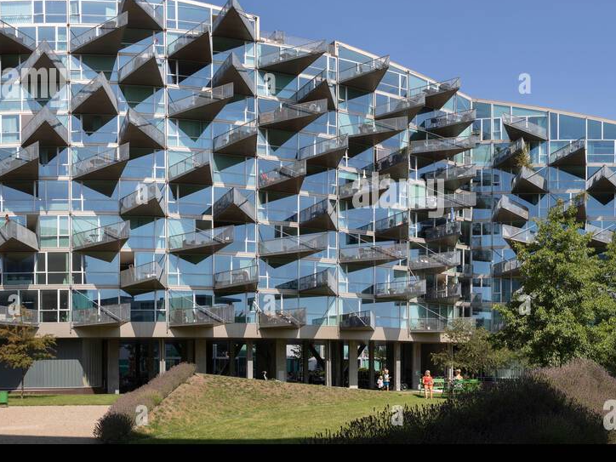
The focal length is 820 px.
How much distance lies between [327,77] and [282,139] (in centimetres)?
503

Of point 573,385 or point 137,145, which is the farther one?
point 137,145

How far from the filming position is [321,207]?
1975 inches

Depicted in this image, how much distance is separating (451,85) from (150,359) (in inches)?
1056

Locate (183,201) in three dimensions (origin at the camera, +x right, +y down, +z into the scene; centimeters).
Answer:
(-707, -170, 4829)

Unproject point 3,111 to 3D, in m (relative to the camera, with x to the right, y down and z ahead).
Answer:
(-16.81, -6.68, 48.09)

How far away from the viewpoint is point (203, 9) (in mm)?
49870

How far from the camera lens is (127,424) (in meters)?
21.5

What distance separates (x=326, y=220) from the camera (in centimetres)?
5031

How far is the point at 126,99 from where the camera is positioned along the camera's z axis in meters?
48.3

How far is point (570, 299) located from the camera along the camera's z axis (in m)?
31.2

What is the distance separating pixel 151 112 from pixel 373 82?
14.2 metres

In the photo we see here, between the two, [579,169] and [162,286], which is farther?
[579,169]

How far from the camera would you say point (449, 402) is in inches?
661

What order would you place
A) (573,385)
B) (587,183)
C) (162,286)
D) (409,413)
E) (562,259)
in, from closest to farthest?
(409,413) < (573,385) < (562,259) < (162,286) < (587,183)

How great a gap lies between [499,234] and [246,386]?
29820 mm

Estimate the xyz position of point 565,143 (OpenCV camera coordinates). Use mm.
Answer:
(18494, -6329, 57855)

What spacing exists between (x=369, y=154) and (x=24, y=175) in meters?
20.5

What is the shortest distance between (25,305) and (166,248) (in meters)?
8.02

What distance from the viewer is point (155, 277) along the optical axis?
46.0 meters

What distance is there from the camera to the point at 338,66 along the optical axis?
52.7 m

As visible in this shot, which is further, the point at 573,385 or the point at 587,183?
the point at 587,183

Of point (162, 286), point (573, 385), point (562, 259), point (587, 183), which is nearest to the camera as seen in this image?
point (573, 385)
